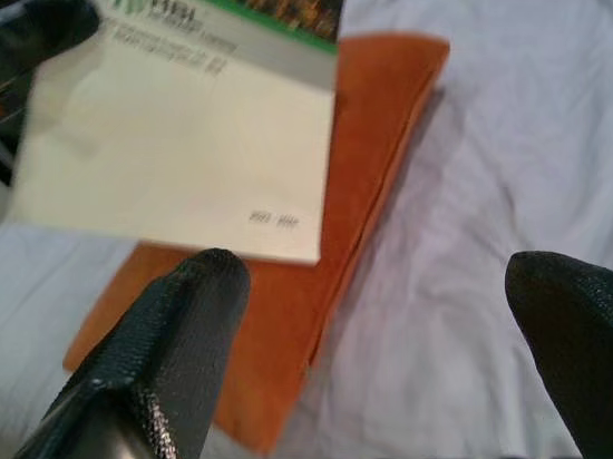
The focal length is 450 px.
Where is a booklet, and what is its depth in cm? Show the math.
Position in the image: (177, 129)
Endpoints: (34, 88), (331, 118)
Apparent size = sqrt((331 - 34)**2 + (118 - 88)**2) = 299 px
Real size ~ 19.5 cm
Depth = focal length * real size / apparent size = 450 * 19.5 / 299 = 29.3 cm
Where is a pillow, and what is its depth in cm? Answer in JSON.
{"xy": [388, 72], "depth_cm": 48.6}
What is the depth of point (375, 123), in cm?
44.3
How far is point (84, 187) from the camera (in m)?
0.26
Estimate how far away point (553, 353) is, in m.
0.09
